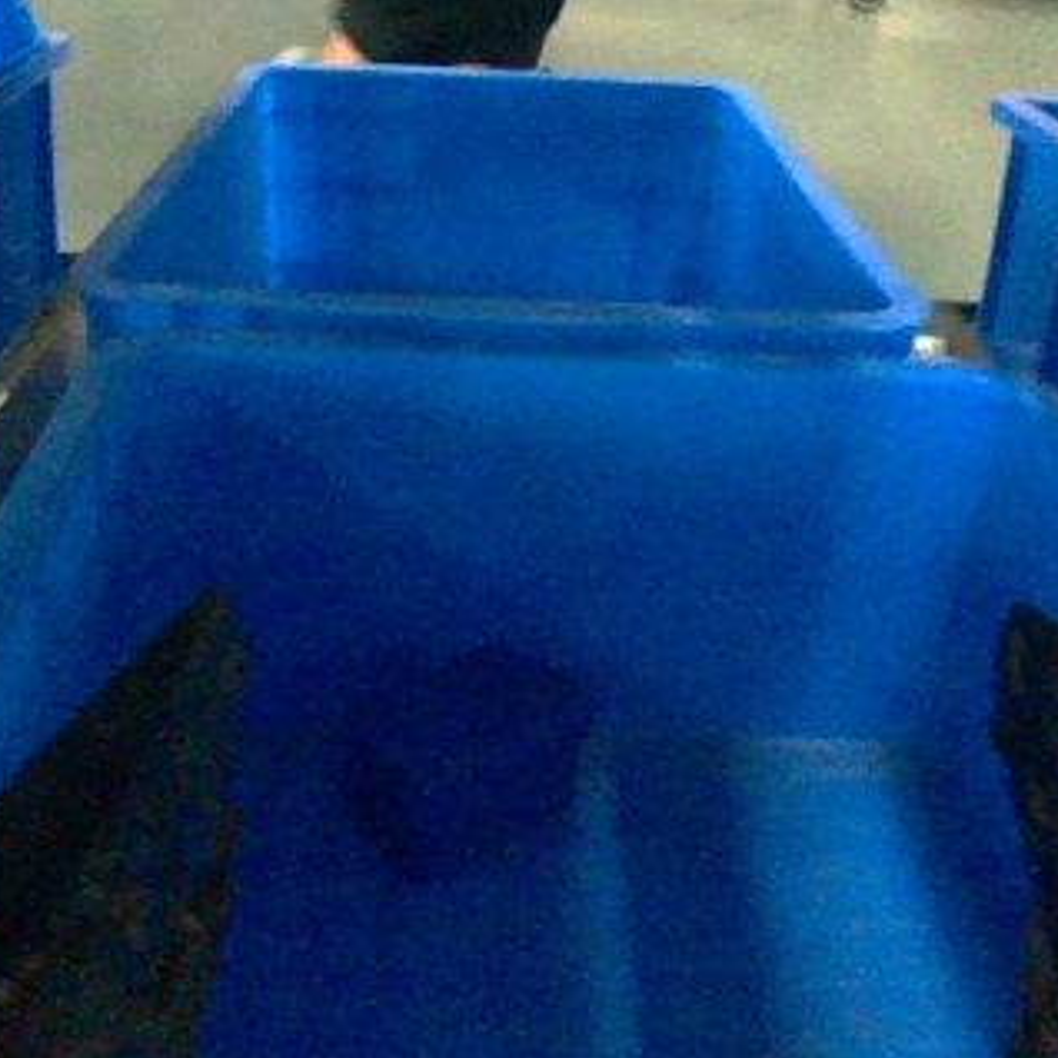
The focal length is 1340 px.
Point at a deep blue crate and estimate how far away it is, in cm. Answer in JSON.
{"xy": [610, 214], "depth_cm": 88.7}
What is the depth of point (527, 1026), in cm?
39.5
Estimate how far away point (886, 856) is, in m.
0.459
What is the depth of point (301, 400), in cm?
45.2
